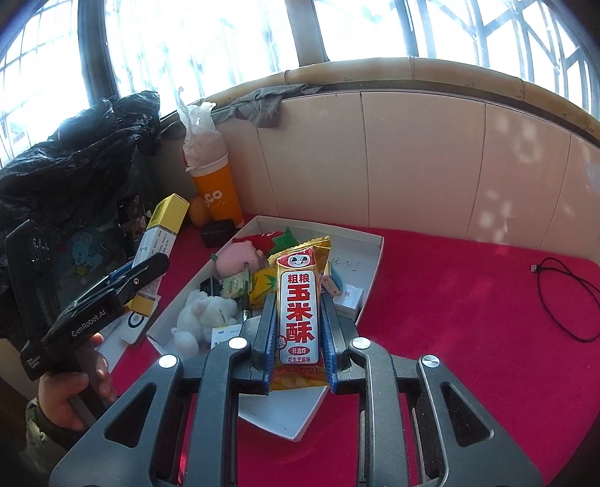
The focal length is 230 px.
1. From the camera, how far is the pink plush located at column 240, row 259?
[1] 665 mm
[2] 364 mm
2
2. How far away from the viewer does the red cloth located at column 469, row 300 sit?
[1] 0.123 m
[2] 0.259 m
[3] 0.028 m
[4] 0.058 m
2
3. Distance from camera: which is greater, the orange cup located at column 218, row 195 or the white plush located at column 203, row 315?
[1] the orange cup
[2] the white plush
1
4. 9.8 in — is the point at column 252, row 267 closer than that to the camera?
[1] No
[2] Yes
1
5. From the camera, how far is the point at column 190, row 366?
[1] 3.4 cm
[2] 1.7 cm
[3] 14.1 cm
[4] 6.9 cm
4
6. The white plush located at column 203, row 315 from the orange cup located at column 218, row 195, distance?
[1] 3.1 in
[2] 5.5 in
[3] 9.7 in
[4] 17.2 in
3
